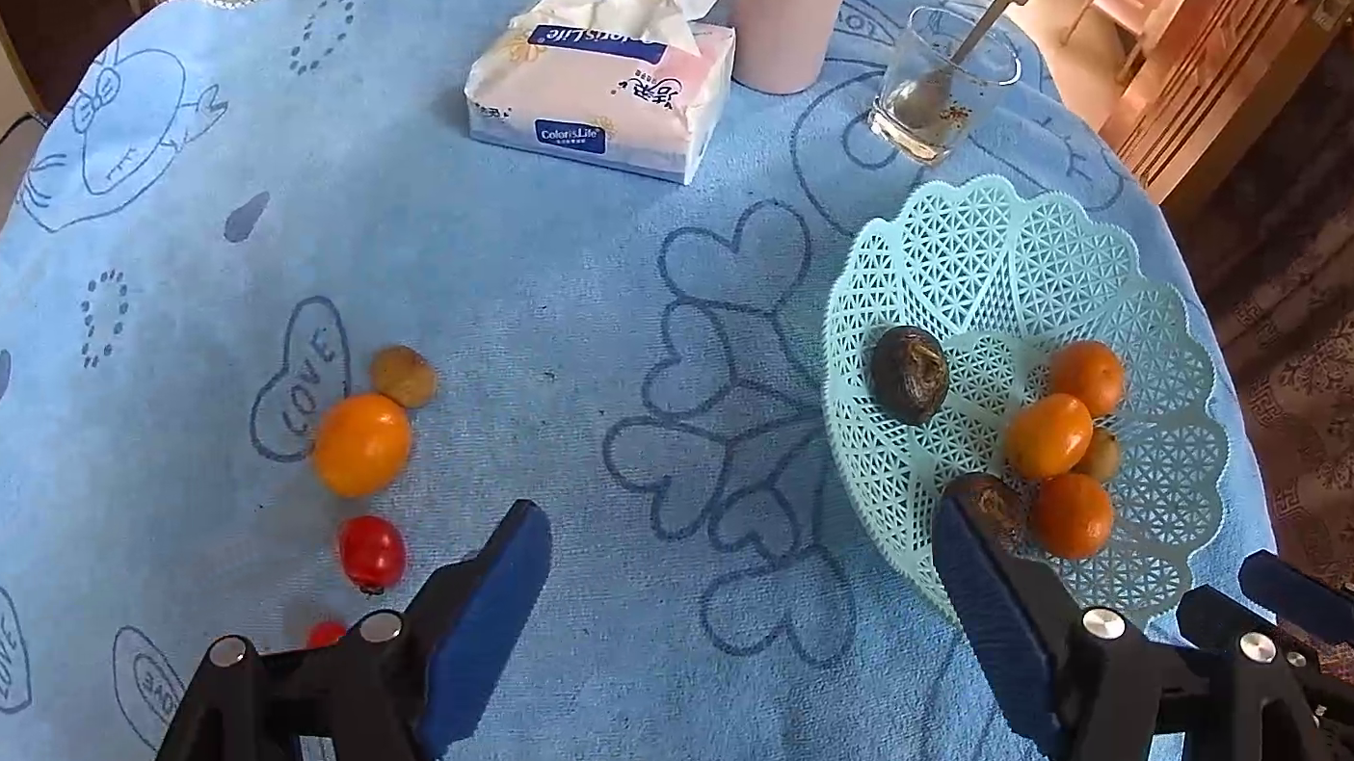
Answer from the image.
Input: For the longest reach from an image edge to the orange fruit located at (363,434), should the arm enter from the right or left edge?
1) left
2) right
Output: 2
Input: If a scanner read the photo column by column starting from the right, which would it reach first: the tissue pack or the orange fruit located at (363,434)?
1) the tissue pack
2) the orange fruit
Output: 1
Input: In top-left-origin pixel coordinates, would checking whether the y of the tissue pack exceeds the y of the orange fruit located at (363,434) return true?
1) no
2) yes
Output: 1
Input: Which of the tissue pack or the dark brown round fruit located at (910,374) would come nearer the other if slid leftward in the camera's view?
1) the dark brown round fruit
2) the tissue pack
Output: 1
Input: Suppose you trimmed away the left half of the picture. Would most of the dark brown round fruit located at (910,374) remain?
1) yes
2) no
Output: 1
